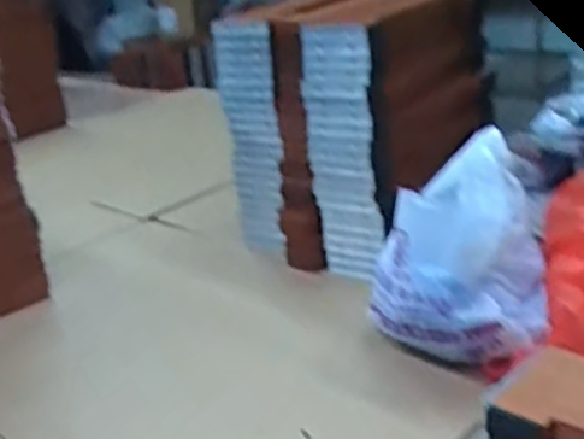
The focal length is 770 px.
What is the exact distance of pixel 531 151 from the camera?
0.892 meters

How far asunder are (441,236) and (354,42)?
26.8 cm

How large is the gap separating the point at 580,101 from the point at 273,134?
38.2 centimetres

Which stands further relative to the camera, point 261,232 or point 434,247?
point 261,232

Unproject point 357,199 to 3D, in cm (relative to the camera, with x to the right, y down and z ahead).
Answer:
(7.8, -2.4, 92.9)

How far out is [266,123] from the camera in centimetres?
100.8

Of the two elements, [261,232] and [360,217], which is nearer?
[360,217]

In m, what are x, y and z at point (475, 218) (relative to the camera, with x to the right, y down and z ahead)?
(0.165, -0.001, 0.701)

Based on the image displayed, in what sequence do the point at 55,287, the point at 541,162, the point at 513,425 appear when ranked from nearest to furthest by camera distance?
the point at 513,425 < the point at 541,162 < the point at 55,287

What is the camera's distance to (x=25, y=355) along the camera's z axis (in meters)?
0.908

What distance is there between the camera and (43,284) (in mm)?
1006

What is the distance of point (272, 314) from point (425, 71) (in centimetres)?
37.2

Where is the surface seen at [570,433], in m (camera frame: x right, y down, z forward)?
(0.153, 0.118, 0.431)

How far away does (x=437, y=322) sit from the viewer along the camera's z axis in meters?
0.721

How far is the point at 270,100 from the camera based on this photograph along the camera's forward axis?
99.1 cm

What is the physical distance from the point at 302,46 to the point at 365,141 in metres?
0.129

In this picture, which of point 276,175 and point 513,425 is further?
point 276,175

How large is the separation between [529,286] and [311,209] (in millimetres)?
299

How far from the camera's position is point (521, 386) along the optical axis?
17.62 inches

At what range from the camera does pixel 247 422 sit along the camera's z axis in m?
0.824

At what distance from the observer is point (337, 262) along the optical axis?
38.04 inches

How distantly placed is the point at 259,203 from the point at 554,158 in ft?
1.229

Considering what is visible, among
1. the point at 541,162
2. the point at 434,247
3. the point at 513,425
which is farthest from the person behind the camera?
the point at 541,162
